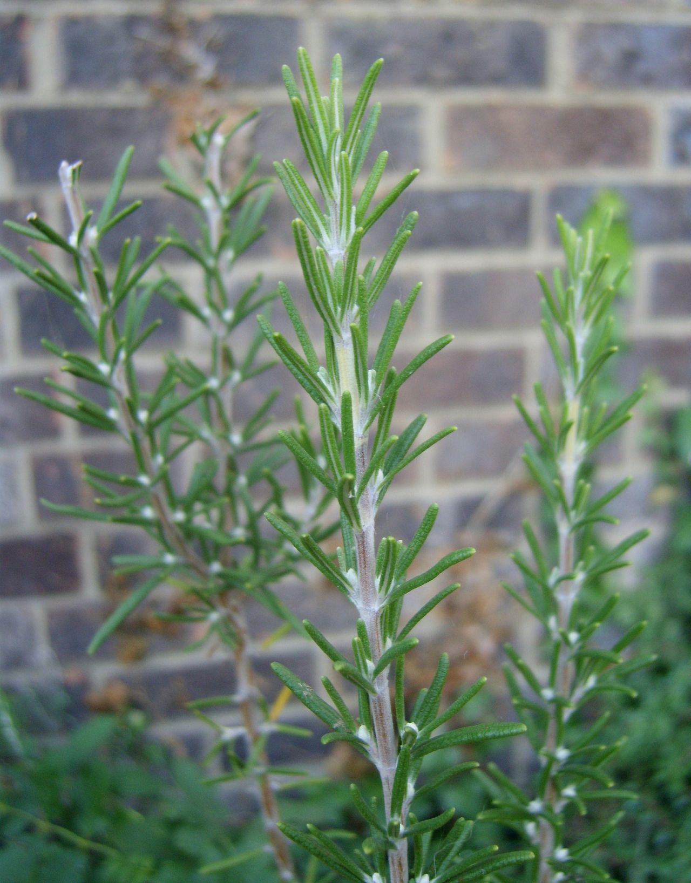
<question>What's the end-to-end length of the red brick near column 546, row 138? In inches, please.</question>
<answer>approx. 8.0 inches</answer>
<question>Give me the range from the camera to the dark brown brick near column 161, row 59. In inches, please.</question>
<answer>approx. 43.6 inches</answer>
